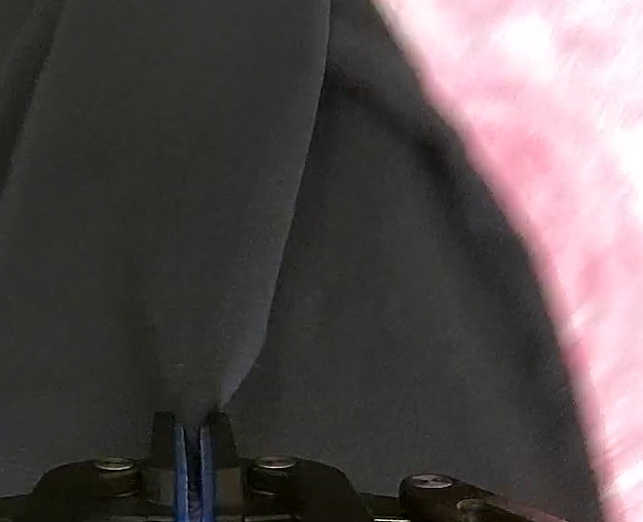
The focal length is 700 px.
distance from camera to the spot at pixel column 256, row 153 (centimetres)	15
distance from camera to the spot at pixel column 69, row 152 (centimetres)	15
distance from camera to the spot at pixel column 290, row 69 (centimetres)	16
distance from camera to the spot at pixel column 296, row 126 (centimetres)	16
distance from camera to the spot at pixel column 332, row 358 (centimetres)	16
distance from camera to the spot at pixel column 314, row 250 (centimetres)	16
